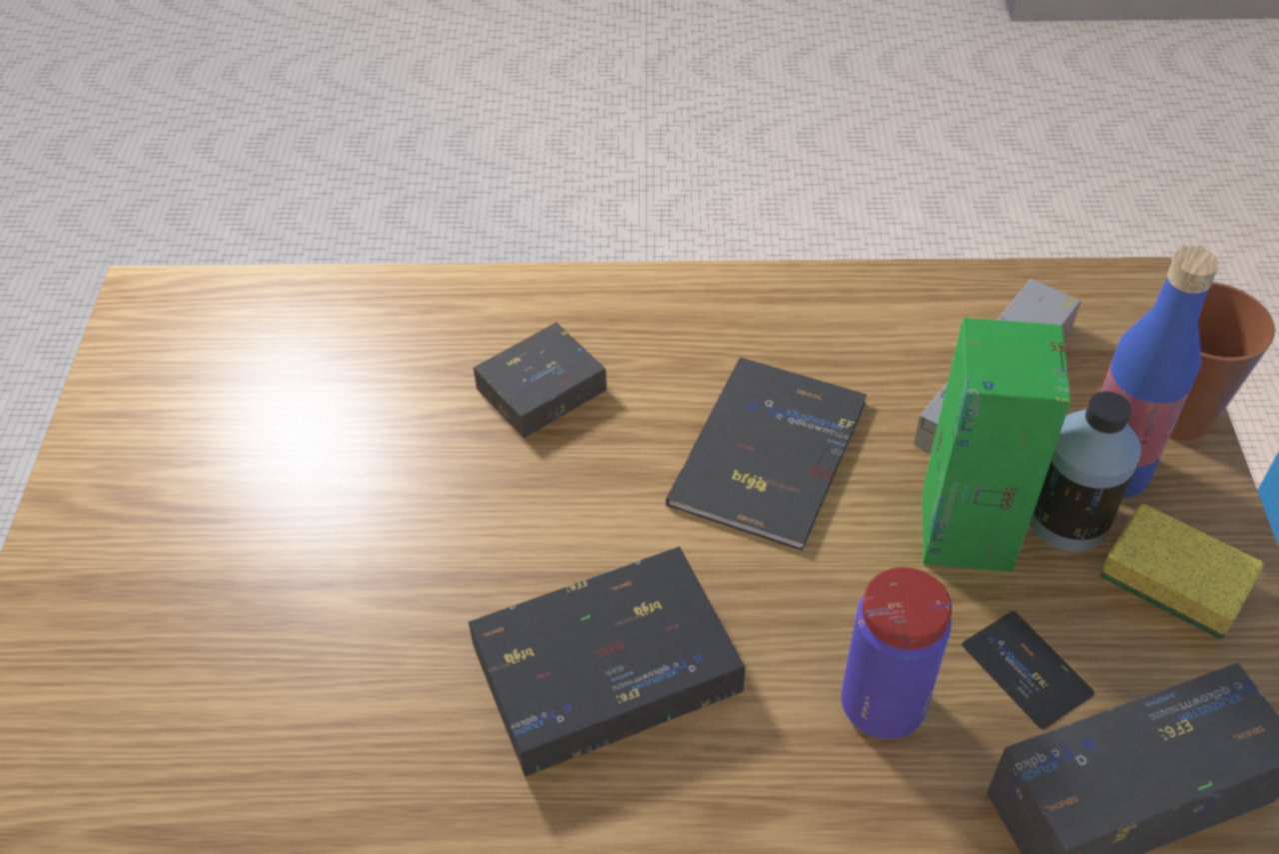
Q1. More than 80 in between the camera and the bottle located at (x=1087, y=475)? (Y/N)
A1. N

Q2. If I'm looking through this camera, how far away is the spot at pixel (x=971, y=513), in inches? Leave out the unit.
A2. 39.4

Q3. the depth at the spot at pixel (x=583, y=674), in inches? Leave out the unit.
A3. 37.6

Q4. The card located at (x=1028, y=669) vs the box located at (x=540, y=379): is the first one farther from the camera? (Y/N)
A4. N

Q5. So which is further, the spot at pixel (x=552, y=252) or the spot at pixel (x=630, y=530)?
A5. spot at pixel (x=552, y=252)

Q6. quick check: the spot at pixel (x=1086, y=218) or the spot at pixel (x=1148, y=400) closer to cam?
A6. spot at pixel (x=1148, y=400)

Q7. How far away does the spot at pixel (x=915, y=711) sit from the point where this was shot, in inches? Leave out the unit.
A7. 36.6

